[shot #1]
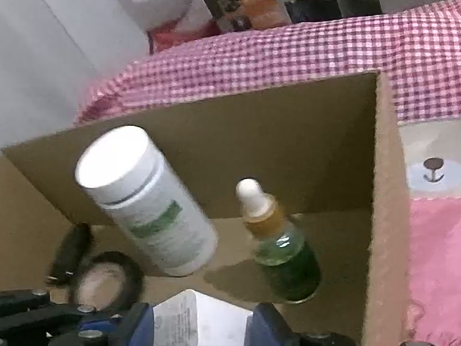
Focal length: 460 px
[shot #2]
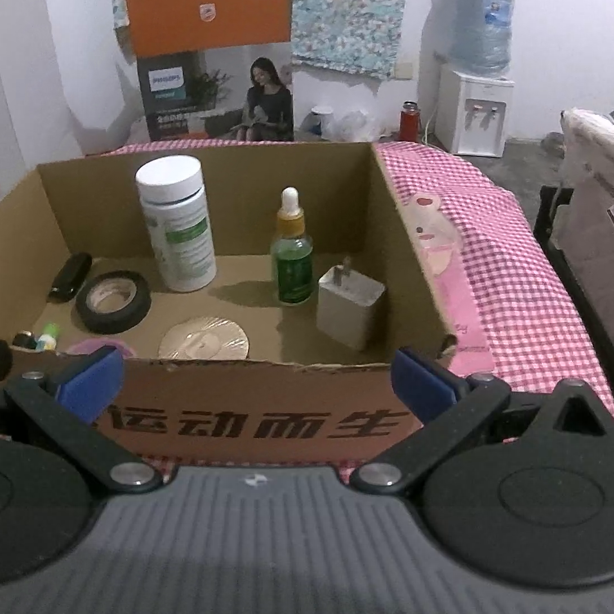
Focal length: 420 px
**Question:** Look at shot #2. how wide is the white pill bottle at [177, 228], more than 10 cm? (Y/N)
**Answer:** N

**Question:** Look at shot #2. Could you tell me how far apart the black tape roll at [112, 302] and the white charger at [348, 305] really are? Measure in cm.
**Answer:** 20.3

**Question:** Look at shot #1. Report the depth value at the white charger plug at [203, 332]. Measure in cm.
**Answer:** 16.2

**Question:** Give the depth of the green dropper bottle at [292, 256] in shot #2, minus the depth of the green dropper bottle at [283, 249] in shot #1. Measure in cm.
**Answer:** 6.1

